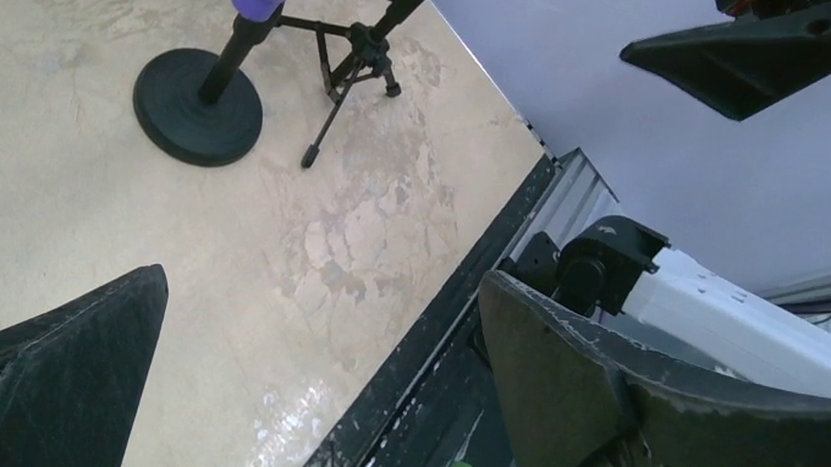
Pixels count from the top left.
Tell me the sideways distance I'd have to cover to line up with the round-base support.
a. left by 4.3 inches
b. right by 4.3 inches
a.
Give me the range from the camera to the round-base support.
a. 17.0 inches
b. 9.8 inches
a.
